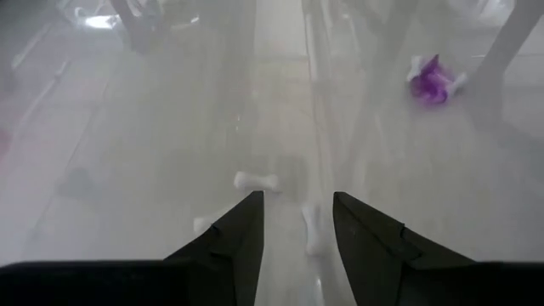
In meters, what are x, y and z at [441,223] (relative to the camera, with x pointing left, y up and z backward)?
(-0.079, -0.032, -0.129)

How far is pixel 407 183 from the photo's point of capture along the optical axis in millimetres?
142

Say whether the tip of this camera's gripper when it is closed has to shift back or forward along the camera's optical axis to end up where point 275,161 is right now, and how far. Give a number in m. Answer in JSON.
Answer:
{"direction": "forward", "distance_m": 0.042}

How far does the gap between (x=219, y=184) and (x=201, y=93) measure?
72 millimetres

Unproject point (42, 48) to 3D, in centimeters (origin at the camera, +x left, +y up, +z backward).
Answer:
(18.9, 8.7, -22.1)

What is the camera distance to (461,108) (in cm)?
16.8

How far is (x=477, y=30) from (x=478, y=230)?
171 mm

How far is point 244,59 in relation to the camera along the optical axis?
0.664 feet

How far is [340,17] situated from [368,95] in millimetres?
93

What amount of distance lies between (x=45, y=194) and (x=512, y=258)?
0.752 ft

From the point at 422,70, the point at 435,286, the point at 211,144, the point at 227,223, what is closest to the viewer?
the point at 435,286

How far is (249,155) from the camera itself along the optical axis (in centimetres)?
15.5

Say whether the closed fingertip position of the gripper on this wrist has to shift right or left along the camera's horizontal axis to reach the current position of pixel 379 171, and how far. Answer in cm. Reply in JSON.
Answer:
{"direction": "right", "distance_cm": 4.6}

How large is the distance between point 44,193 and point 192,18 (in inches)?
6.84

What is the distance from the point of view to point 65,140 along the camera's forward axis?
0.166m

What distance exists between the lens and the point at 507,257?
0.393ft

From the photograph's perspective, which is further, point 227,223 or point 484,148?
point 484,148

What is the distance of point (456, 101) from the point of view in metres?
0.171

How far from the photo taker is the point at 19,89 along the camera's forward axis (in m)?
0.194

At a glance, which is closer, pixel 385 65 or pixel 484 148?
pixel 484 148

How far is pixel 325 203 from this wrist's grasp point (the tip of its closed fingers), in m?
0.032

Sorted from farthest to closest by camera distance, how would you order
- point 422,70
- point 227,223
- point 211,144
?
1. point 422,70
2. point 211,144
3. point 227,223

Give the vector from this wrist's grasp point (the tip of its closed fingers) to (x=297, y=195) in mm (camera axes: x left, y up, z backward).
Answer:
(-1, -1, -30)

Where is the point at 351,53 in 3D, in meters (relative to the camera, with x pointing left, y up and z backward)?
(-0.057, 0.076, -0.202)

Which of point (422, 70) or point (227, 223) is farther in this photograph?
point (422, 70)

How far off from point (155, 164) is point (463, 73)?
0.205 m

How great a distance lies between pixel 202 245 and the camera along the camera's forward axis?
0.064 m
